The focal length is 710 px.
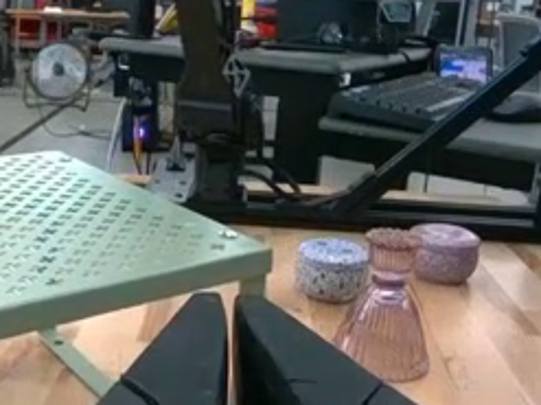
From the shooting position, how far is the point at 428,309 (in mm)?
605

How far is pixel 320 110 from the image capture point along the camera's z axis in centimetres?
100.9

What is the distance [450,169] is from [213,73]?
370 mm

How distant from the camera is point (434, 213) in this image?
818 millimetres

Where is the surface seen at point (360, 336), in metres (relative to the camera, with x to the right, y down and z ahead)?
(0.060, 0.092, 0.505)

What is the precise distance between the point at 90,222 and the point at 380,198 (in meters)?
0.571

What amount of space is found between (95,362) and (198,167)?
0.356m

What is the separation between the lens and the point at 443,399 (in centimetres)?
48.2

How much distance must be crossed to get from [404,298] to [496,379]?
0.271ft

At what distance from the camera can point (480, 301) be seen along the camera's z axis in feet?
2.065

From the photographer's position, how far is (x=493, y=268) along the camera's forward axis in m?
0.690

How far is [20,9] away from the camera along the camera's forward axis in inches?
160.51

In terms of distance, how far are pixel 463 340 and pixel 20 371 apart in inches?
12.88

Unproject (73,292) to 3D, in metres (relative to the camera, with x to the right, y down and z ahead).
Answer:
(-0.072, 0.033, 0.251)

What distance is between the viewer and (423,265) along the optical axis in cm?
66.5

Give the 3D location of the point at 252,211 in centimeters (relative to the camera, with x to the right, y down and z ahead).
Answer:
(-2.2, 0.9, 77.8)

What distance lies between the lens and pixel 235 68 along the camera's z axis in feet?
2.345
